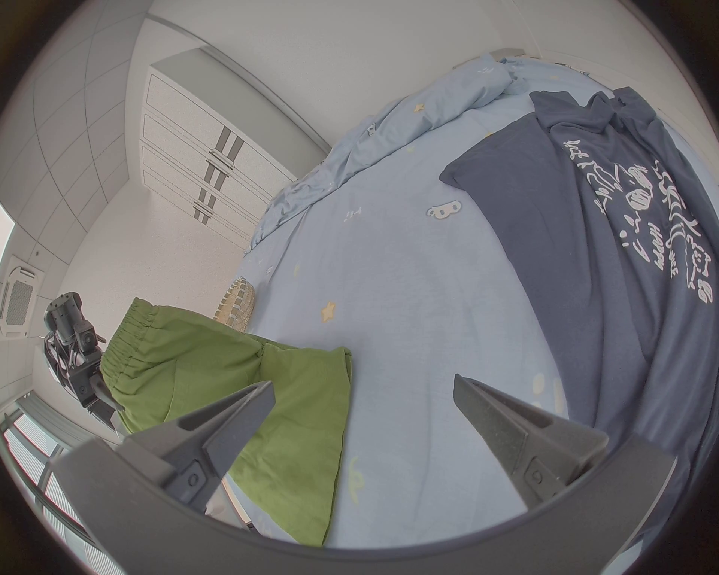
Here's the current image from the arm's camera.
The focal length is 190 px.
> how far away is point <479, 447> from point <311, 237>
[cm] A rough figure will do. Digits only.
55
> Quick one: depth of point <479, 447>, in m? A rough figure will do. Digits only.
0.11
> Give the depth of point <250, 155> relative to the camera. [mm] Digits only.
1088
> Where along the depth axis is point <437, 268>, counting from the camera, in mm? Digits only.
219
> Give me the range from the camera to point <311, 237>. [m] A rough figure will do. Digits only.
0.53
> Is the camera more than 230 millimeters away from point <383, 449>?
No
